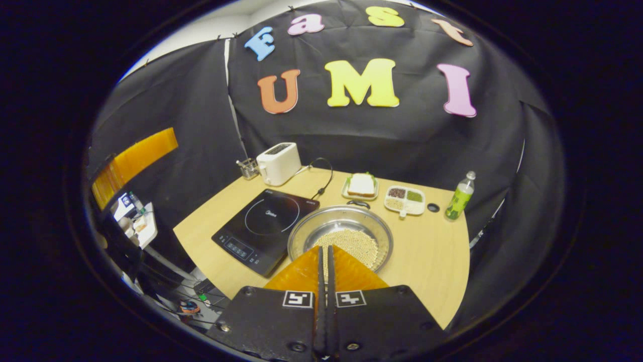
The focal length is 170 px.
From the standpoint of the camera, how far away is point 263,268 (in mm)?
336

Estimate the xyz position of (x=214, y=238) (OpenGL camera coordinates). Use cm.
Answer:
(-34.7, -19.3, -40.6)

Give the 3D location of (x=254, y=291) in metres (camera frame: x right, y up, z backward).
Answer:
(-0.036, -0.064, -0.062)

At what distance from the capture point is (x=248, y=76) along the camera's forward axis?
0.705 metres

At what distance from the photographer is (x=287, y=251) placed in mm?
403

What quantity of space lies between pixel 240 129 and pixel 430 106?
120.6cm

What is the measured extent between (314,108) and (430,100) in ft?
1.952

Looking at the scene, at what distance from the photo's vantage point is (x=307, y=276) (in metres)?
0.091

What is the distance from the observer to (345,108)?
718 millimetres

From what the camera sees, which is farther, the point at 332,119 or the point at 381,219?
the point at 332,119

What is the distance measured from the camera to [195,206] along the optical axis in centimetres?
97.6

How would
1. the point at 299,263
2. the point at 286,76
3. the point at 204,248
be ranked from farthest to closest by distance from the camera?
the point at 286,76 → the point at 204,248 → the point at 299,263

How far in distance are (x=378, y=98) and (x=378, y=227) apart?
0.641 meters

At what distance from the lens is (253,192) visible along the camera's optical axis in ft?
2.329

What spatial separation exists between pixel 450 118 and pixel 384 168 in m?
0.476

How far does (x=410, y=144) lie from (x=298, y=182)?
1.974 feet

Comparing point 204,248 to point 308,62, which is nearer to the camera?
point 204,248

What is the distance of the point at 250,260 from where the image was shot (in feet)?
1.157

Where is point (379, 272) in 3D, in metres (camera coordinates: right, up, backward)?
(0.151, -0.266, -0.354)

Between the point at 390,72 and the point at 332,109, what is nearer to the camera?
the point at 390,72

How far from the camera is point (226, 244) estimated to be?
390 mm

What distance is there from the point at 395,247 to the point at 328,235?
0.214 meters

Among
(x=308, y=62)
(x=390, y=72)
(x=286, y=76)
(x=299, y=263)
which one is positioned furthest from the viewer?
(x=286, y=76)
